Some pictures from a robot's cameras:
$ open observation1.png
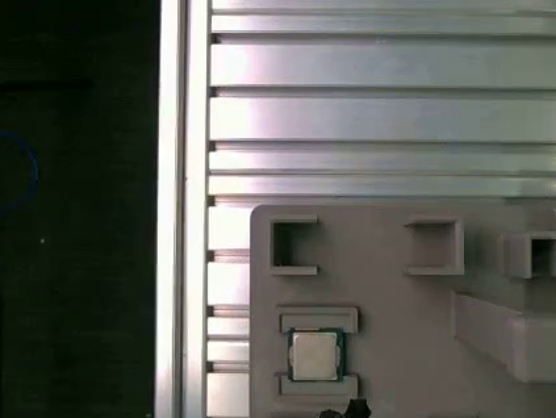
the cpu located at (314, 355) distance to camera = 35.2 centimetres
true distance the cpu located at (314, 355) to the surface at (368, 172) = 13.6 centimetres
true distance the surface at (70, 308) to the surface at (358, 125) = 108.5 centimetres
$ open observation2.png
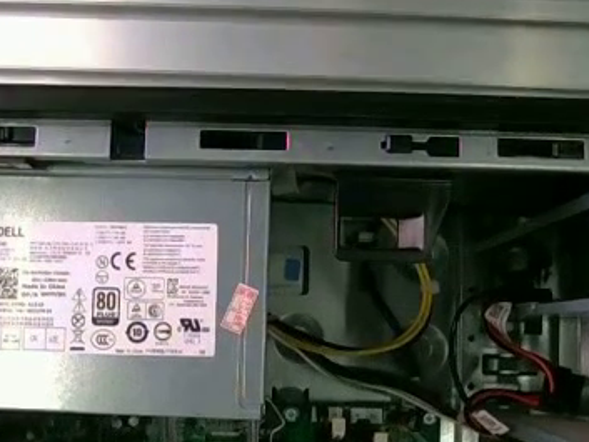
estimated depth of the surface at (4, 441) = 31.1 centimetres
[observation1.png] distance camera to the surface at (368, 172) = 38.0 centimetres
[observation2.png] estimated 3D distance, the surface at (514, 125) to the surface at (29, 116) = 14.9 centimetres
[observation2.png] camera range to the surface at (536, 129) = 21.1 centimetres
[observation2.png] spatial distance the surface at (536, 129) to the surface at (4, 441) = 27.6 centimetres
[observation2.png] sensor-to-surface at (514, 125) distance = 21.0 centimetres
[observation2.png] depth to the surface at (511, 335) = 29.4 centimetres
